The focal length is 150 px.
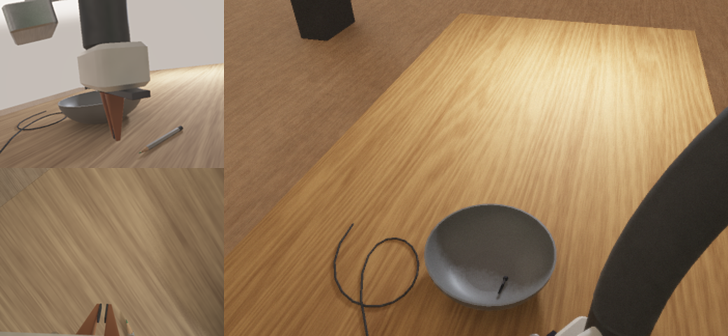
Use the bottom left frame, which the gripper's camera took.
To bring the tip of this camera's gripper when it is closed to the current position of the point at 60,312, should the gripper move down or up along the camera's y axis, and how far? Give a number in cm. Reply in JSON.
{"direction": "down", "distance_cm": 2.5}

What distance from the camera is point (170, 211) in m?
0.154

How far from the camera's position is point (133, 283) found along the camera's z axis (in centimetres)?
16.5

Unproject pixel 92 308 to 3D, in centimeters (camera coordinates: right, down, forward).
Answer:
(-2.3, 6.6, 17.1)

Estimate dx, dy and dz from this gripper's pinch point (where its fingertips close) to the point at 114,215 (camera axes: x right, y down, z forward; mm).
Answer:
(10, -86, 29)

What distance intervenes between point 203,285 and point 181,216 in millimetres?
79

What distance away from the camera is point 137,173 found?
0.150 meters

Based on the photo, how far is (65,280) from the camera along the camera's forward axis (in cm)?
16.8

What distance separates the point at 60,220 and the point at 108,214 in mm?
52

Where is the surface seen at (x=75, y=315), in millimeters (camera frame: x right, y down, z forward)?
(-43, 75, 173)

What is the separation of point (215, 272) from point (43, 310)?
7.85 inches

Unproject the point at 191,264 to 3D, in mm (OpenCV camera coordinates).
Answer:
(86, 13, 160)

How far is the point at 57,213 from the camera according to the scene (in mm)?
159

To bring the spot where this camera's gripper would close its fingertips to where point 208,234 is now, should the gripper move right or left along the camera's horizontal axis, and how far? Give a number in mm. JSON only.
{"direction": "right", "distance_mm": 109}

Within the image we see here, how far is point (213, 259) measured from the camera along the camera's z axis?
0.158 meters

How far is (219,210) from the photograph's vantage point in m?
0.152

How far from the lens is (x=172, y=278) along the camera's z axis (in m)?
0.163

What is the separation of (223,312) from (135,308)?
0.323 ft

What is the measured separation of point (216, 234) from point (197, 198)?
0.043 meters

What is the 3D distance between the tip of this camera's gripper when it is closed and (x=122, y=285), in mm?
44

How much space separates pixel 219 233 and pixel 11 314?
252 millimetres

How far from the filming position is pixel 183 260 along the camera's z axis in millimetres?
160
